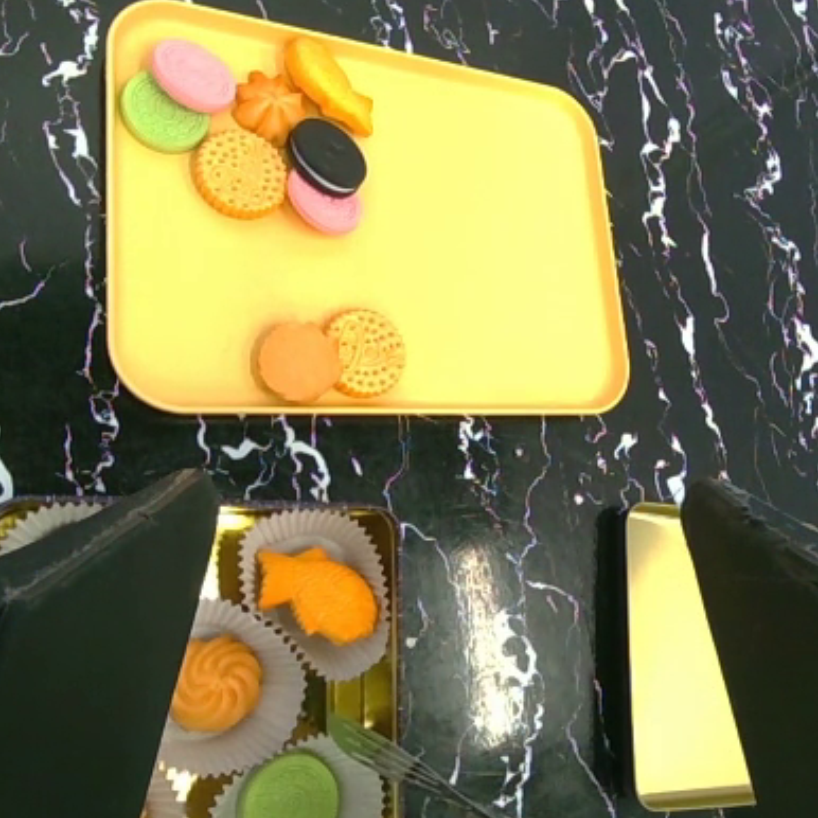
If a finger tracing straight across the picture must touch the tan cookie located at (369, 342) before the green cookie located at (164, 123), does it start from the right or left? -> right
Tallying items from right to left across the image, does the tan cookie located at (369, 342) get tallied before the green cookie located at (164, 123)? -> yes
